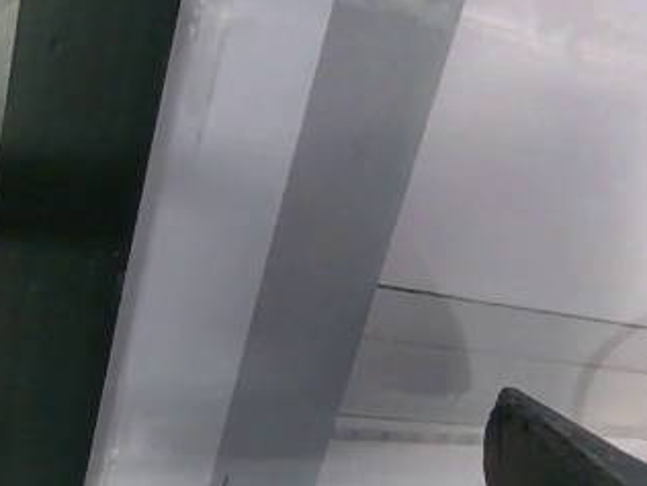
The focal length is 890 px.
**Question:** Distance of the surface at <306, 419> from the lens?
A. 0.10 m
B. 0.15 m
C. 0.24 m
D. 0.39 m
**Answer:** B. 0.15 m

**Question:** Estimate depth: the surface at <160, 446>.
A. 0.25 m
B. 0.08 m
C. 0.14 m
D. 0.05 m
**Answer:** C. 0.14 m

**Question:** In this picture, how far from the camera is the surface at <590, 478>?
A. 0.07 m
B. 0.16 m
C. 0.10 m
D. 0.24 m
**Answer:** C. 0.10 m

